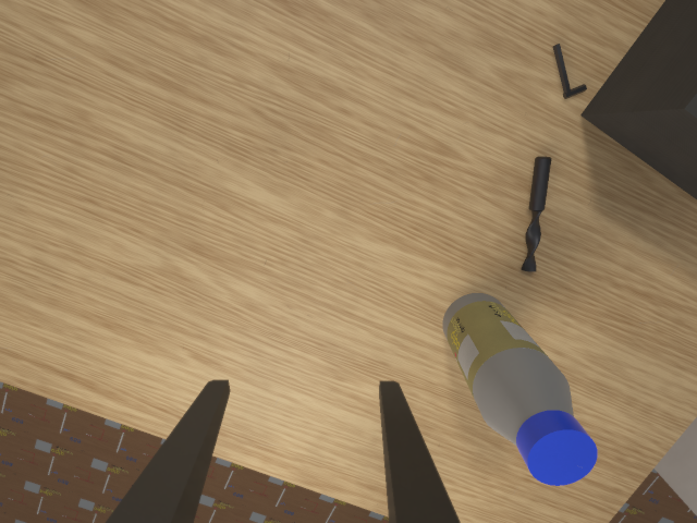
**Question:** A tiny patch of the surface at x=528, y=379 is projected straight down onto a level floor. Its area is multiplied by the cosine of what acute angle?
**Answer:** approx. 68°

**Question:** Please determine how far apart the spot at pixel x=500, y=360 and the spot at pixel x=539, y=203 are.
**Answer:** approx. 11 cm

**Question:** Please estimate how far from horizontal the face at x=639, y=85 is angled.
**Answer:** approx. 90°

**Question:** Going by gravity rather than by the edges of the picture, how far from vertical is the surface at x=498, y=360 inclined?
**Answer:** approx. 0°

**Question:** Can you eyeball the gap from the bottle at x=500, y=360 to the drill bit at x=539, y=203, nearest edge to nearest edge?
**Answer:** approx. 3 cm

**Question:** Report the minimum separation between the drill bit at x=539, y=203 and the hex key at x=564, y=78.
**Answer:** approx. 4 cm

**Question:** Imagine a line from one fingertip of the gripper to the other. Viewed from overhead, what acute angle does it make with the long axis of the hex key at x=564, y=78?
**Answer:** approx. 67°

